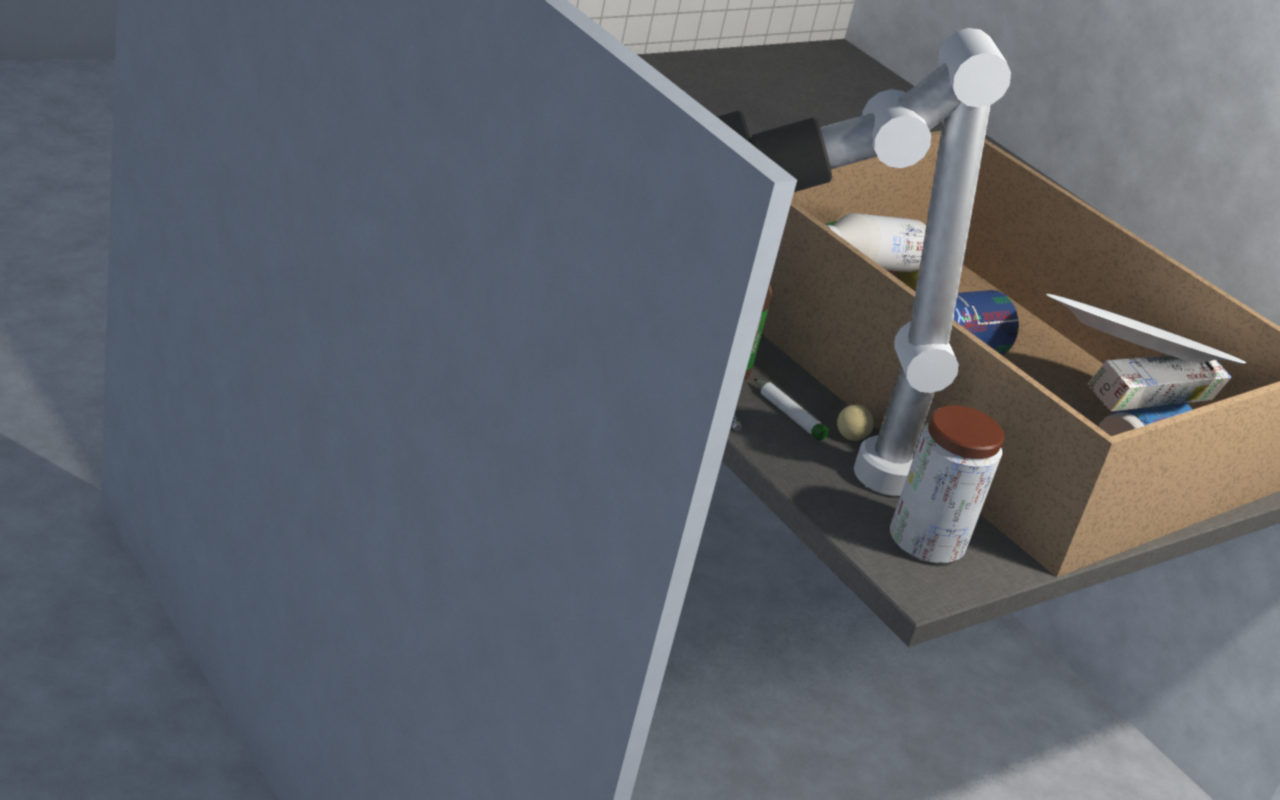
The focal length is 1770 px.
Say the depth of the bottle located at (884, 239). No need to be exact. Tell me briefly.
I'd say 7 ft.
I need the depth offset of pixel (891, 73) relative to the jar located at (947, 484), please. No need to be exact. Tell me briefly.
That's about 4 ft.
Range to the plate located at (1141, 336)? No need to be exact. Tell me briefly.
The depth is 6 ft.
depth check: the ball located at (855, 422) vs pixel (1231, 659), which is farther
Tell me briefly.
I'd go with pixel (1231, 659).
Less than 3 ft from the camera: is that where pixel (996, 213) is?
No
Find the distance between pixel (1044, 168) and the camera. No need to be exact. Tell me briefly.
Estimated at 9 ft.
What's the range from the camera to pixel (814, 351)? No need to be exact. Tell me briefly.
Roughly 7 ft.
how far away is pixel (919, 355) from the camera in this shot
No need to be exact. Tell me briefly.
It's about 6 ft away.
